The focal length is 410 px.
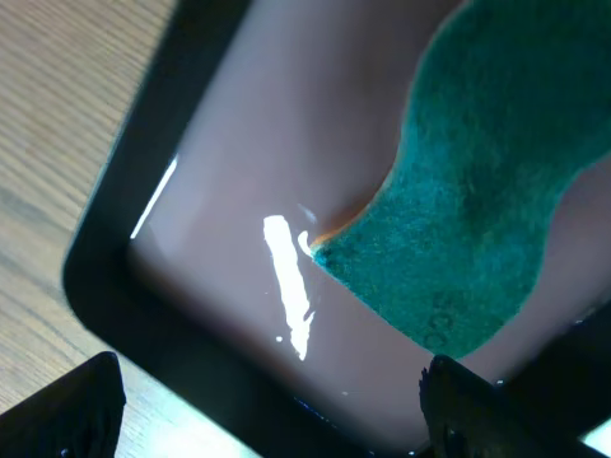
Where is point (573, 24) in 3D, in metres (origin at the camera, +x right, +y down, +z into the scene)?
(0.072, -0.055, 0.117)

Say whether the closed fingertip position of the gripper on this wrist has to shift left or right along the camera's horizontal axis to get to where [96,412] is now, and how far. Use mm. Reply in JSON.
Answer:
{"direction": "left", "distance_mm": 34}

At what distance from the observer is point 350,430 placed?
20.9 centimetres

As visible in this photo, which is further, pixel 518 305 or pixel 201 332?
pixel 201 332

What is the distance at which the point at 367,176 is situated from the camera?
0.17 meters

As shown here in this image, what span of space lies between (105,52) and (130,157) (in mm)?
58

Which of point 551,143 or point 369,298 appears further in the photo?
point 369,298

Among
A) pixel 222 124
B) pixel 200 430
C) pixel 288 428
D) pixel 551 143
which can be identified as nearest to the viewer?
pixel 551 143

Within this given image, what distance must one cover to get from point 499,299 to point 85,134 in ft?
0.62

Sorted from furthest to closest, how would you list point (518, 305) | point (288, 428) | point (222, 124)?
1. point (288, 428)
2. point (222, 124)
3. point (518, 305)

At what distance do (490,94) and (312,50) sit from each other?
6.7 cm

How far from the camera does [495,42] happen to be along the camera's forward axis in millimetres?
122

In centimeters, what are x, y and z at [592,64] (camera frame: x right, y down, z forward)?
(7.9, -4.5, 12.0)

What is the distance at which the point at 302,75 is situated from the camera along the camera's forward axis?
6.34 inches

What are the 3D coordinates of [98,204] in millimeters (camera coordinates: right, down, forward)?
(-82, -10, 157)

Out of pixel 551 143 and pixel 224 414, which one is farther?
pixel 224 414

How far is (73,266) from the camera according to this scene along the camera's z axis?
16.9cm

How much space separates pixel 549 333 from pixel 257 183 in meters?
0.13

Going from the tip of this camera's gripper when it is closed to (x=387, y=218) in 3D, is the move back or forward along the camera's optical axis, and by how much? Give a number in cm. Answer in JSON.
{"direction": "forward", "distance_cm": 5.2}

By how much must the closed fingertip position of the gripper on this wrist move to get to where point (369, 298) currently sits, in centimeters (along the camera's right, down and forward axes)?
(3.2, -0.9, 5.9)

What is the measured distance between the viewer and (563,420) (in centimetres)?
15.1

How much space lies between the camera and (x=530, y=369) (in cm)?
17.6

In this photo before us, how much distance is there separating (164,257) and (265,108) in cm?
8.8

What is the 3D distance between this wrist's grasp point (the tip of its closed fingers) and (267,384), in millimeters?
119

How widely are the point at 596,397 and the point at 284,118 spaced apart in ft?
0.49

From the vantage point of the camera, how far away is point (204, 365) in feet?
0.62

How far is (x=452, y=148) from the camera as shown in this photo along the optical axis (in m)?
0.13
